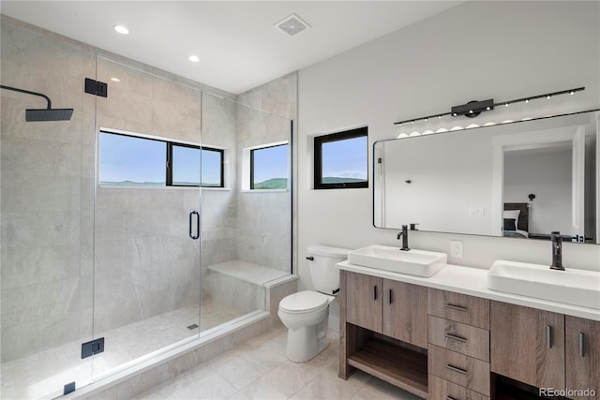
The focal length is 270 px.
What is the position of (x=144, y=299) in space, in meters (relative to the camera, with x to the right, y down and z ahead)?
(-1.56, 1.00, 2.71)

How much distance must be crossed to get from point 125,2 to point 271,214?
7.26 feet

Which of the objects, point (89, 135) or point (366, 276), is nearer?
point (366, 276)

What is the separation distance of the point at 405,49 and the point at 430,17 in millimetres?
264

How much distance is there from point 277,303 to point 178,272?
1094 mm

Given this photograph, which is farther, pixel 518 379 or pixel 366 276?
pixel 366 276

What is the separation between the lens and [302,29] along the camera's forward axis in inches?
89.3

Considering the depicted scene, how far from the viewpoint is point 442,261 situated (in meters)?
1.91

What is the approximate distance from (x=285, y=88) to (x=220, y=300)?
248cm

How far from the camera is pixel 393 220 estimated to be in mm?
2291

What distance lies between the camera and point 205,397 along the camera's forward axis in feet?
5.88

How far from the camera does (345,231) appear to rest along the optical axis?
2.62 meters

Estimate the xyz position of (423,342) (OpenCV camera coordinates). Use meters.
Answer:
(0.75, 0.87, 1.64)

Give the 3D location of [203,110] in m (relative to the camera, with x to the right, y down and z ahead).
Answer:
(-1.07, -1.00, 3.00)

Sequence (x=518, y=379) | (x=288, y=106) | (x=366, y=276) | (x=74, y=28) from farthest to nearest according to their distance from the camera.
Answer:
(x=288, y=106), (x=74, y=28), (x=366, y=276), (x=518, y=379)

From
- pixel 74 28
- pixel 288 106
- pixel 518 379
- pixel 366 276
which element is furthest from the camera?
pixel 288 106

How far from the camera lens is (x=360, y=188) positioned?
8.32ft

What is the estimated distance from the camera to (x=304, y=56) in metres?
2.71

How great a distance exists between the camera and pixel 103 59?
2197 millimetres

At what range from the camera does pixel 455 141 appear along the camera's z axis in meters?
2.00

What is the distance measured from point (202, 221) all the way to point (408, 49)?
2514 millimetres

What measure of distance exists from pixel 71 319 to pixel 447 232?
308cm

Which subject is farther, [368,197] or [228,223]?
[228,223]
